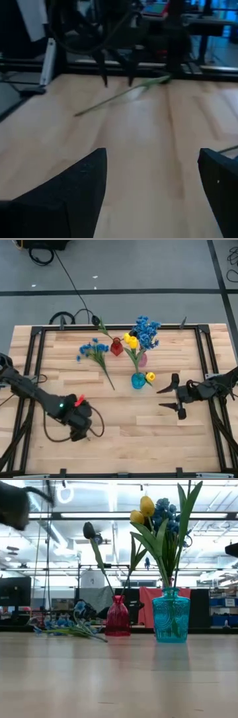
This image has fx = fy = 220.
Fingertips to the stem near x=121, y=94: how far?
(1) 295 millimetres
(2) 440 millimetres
(2)
